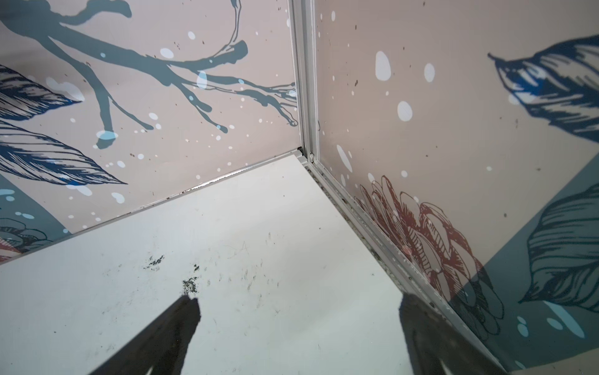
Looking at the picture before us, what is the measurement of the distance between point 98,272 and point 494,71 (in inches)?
23.17

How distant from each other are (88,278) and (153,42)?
0.391m

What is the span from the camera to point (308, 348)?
0.867 ft

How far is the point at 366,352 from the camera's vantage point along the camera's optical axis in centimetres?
25.6

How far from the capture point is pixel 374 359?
251mm

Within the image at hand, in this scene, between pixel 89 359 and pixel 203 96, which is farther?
pixel 203 96

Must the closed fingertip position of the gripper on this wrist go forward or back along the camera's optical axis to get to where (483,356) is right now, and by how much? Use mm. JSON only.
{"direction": "back", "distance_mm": 31}

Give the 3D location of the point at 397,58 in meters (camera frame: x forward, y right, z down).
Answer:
(0.247, 0.116, -0.138)

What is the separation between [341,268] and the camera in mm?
332

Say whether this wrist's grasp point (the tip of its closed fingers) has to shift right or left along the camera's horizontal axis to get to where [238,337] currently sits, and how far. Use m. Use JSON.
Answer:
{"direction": "left", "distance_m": 0.080}

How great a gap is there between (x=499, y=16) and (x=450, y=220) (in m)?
0.193

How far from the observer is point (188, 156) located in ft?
1.578

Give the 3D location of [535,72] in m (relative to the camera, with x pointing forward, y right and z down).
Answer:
(0.147, 0.166, -0.073)

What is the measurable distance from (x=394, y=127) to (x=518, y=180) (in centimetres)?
14.1

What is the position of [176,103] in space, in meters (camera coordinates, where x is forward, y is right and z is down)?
(0.415, -0.242, -0.149)

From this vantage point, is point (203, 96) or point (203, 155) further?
point (203, 155)

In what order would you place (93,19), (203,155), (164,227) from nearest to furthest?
(93,19) < (164,227) < (203,155)

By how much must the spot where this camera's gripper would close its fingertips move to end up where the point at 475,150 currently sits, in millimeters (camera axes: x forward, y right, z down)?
(108, 171, -81)

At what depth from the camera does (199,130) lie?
461 mm

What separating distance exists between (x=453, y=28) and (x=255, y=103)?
377 millimetres

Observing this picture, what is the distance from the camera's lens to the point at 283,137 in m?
0.557

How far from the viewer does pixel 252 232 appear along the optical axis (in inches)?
15.50

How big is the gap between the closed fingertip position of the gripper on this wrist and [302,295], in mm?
238

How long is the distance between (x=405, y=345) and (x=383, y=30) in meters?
0.359

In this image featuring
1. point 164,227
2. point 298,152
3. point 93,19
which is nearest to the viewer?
point 93,19

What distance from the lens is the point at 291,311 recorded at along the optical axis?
11.62 inches

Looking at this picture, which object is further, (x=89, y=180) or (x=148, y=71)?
(x=89, y=180)
